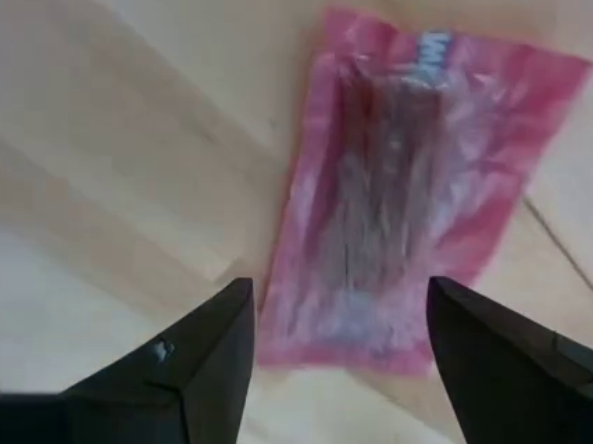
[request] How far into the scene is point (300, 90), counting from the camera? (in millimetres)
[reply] Estimated at 109mm.
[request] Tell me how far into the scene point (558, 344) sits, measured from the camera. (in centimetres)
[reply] That's 7cm.
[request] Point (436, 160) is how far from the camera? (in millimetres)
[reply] Point (436, 160) sits about 114mm away.
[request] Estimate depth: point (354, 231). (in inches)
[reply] Estimated at 5in.
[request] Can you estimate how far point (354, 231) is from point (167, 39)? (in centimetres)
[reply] Best guess: 7cm.
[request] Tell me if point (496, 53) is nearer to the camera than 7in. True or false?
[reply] true
